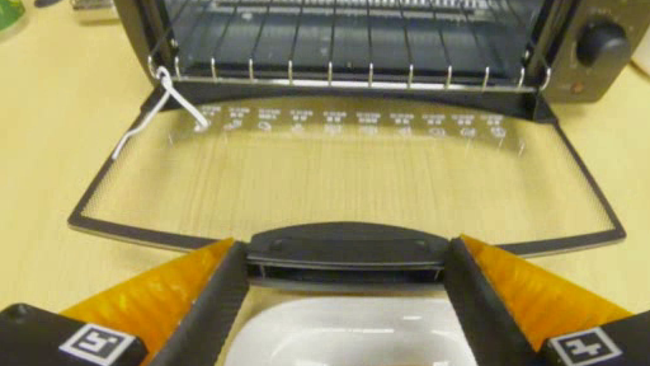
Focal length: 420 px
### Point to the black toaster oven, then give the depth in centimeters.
(x=622, y=1), 16.8 cm

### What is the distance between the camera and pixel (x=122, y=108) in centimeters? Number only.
28.3

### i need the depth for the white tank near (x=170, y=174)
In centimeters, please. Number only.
not in frame

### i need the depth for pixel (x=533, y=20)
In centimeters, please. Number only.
20.8

